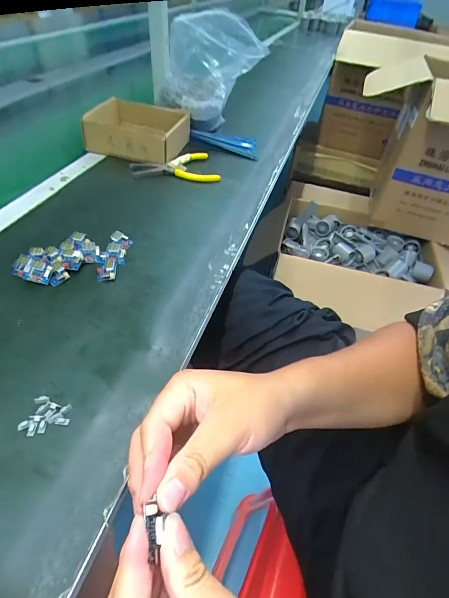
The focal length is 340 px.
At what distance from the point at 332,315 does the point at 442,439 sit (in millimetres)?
256

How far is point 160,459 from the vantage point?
0.705 ft

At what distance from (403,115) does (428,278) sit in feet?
1.620

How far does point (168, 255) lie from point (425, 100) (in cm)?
89.1

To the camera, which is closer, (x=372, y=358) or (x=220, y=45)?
(x=372, y=358)

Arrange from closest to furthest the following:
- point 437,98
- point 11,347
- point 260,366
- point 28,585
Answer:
point 28,585
point 11,347
point 260,366
point 437,98

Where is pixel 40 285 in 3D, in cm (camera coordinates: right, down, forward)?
(-21.5, -1.6, 39.4)

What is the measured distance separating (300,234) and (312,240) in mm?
68

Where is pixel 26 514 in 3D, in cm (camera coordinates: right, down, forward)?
(-14.3, 15.6, 24.4)

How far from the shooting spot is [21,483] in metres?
0.258

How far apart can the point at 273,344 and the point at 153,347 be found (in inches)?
7.09

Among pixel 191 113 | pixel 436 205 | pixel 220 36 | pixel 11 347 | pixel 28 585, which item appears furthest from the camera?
pixel 436 205

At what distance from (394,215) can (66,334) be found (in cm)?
105.5

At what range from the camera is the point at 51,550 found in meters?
0.231

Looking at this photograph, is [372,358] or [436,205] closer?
[372,358]

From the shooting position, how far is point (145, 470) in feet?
0.682

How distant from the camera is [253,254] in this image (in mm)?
1587

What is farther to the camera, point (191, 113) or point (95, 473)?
point (191, 113)

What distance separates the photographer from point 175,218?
1.773 feet

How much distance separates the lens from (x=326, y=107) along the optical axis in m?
1.580

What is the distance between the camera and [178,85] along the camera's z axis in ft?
2.219

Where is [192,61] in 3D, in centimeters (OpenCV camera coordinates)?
(-6.4, -46.7, 65.9)

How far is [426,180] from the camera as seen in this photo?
0.993 m
